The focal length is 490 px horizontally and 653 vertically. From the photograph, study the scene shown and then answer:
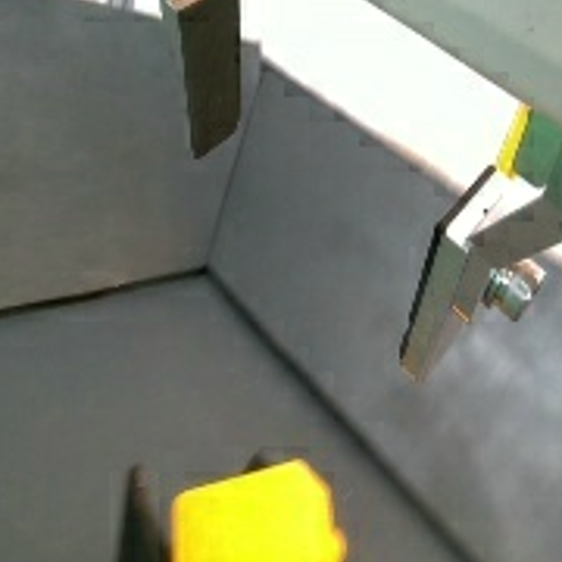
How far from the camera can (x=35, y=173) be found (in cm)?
41.2

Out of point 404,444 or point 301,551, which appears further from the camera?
point 404,444

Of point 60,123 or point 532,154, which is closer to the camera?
point 532,154

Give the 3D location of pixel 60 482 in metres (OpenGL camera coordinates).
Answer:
(-0.139, -0.095, -0.299)

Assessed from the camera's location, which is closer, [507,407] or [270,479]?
[270,479]

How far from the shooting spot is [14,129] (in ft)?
1.326

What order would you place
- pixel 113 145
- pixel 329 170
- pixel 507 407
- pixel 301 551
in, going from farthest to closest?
pixel 329 170, pixel 113 145, pixel 507 407, pixel 301 551

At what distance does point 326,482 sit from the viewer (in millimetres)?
375

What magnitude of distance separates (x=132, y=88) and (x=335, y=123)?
0.219m

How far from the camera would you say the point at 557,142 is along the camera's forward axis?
8.5 centimetres

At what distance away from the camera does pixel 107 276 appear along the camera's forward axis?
17.53 inches

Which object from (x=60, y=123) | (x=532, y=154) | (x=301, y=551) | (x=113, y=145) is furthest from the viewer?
(x=113, y=145)

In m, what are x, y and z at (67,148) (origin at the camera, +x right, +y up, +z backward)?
(-0.189, 0.088, -0.434)

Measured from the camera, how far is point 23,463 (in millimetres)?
300

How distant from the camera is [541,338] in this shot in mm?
405

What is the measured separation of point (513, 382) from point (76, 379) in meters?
0.346

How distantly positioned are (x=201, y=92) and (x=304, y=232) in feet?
1.185

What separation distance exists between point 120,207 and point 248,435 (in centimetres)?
20.6

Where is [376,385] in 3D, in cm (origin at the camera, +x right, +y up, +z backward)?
(8.3, -6.9, -42.5)

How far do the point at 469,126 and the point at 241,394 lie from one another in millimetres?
348

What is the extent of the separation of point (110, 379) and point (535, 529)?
33.2 cm

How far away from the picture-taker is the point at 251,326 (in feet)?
1.618

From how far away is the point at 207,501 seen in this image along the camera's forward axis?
0.211 metres
